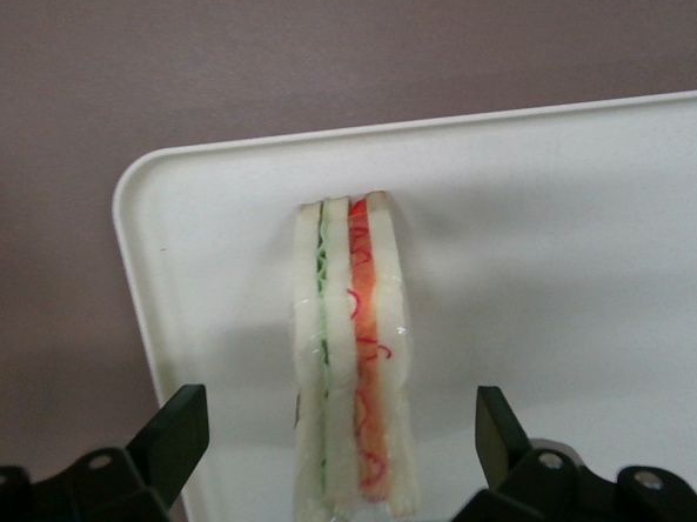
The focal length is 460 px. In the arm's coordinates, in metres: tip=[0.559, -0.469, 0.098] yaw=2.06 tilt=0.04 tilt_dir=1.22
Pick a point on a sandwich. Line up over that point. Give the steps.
Sandwich: at (352, 357)
Spot straight below the gripper: (347, 361)
Offset right in the image ≈ 0.002 m
Offset up in the image ≈ 0.000 m
Image right, in the arm's axes = (cos(yaw), sin(yaw)) = (cos(2.06), sin(2.06)) = (-0.470, 0.883)
Image up, in the arm's axes = (-sin(yaw), cos(yaw)) = (-0.883, -0.470)
Move = offset right × image right + offset up × image up = 0.002 × (-0.470, 0.883) + 0.000 × (-0.883, -0.470) = (-0.001, 0.002) m
Goal = tip + move = (0.559, -0.469) + (-0.001, 0.002) = (0.558, -0.467) m
Length of the move = √((-0.001)² + 0.002²) = 0.002 m
Lined up before moving (within 0.02 m)? 0.002 < 0.02, so yes
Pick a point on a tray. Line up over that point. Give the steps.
Tray: at (564, 252)
Spot straight below the gripper: (347, 361)
Offset right in the image ≈ 0.120 m
Offset up in the image ≈ 0.029 m
Image right, in the arm's axes = (cos(yaw), sin(yaw)) = (cos(2.06), sin(2.06)) = (-0.470, 0.883)
Image up, in the arm's axes = (-sin(yaw), cos(yaw)) = (-0.883, -0.470)
Move = offset right × image right + offset up × image up = 0.120 × (-0.470, 0.883) + 0.029 × (-0.883, -0.470) = (-0.082, 0.092) m
Goal = tip + move = (0.559, -0.469) + (-0.082, 0.092) = (0.477, -0.377) m
Length of the move = √((-0.082)² + 0.092²) = 0.123 m
Lined up before moving (within 0.02 m)? 0.123 ≥ 0.02, so no
